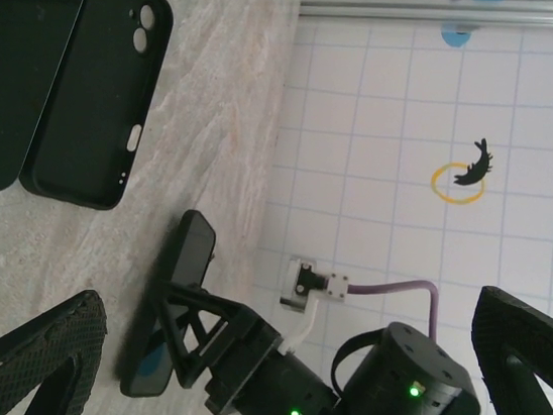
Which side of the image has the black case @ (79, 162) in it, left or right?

left

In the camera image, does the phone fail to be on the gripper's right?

yes

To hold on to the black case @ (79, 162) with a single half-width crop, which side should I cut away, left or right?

right

